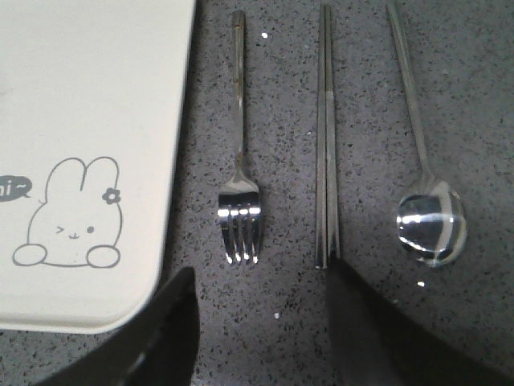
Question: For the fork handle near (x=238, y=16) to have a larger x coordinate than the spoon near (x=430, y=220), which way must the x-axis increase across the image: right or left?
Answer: left

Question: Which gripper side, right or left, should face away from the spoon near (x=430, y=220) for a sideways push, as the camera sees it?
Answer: left

